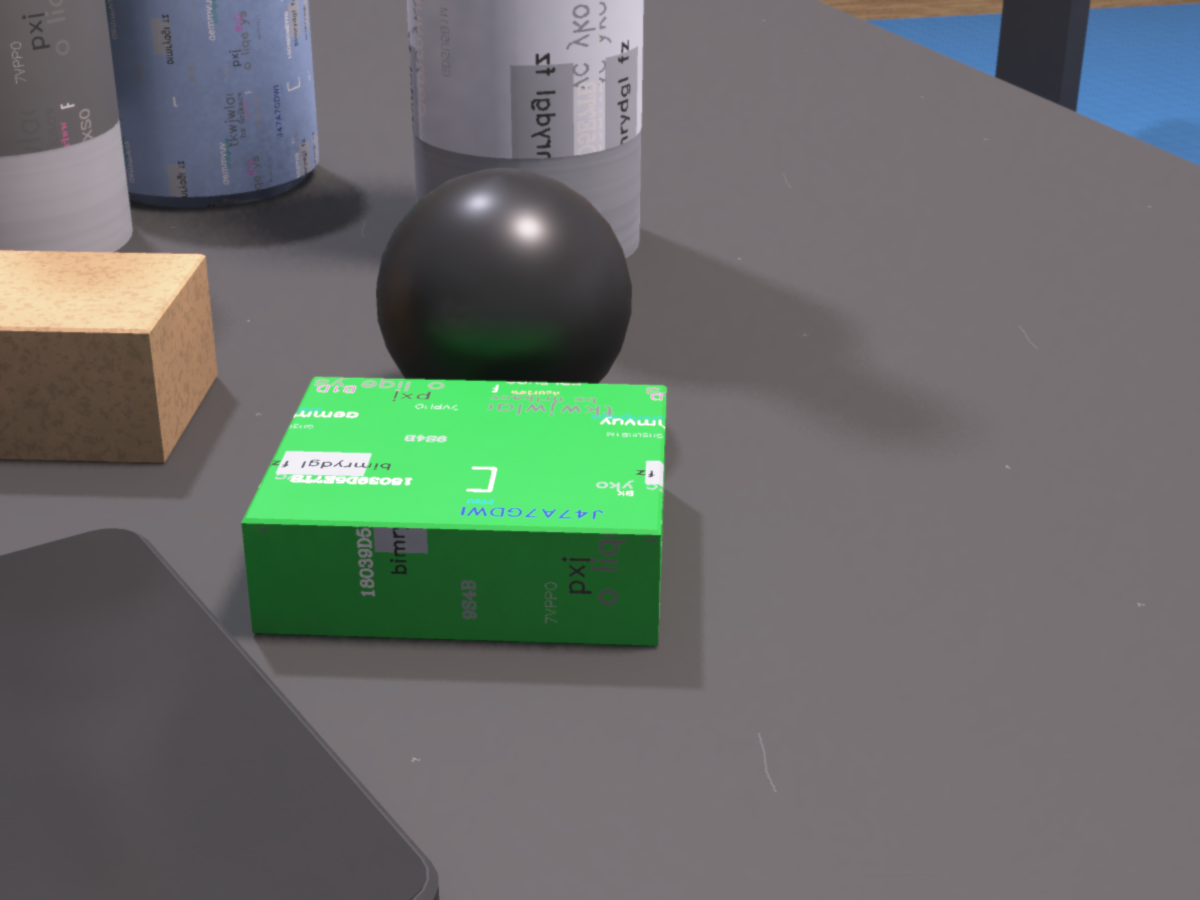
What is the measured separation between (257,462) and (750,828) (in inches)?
7.26

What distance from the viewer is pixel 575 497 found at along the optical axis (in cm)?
36.0

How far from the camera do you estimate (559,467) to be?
0.37 metres

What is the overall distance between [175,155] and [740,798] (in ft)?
1.24

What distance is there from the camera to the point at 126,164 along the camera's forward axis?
61.1 cm

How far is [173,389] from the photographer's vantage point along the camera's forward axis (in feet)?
1.45

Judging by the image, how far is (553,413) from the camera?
0.40m

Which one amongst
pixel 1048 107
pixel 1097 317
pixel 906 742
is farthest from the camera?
pixel 1048 107

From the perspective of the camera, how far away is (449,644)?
36.1 centimetres

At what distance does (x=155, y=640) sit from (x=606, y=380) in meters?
0.17

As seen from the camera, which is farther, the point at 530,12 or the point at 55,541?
the point at 530,12

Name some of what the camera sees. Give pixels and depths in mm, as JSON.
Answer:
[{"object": "box", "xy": [463, 513], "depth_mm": 354}]

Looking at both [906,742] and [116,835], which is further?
[906,742]

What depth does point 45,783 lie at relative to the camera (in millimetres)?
305

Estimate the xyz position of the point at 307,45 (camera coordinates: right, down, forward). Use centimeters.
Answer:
(-10.7, -14.7, 62.6)

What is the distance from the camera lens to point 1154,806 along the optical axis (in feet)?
1.03

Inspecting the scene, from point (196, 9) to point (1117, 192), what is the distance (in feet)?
1.11

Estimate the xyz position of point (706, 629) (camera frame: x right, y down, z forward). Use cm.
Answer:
(2.3, 3.8, 36.7)
